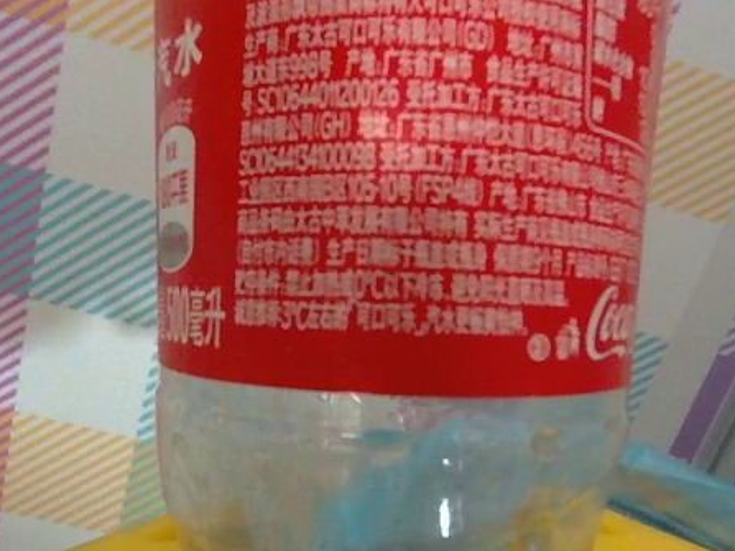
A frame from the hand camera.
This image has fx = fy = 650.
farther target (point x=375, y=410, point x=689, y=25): point x=689, y=25
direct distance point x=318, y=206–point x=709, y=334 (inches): 19.0
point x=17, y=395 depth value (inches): 17.8
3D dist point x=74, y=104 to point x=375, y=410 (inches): 16.0
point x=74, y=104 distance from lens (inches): 15.6
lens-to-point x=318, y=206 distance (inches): 2.0
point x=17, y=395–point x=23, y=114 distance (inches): 7.7
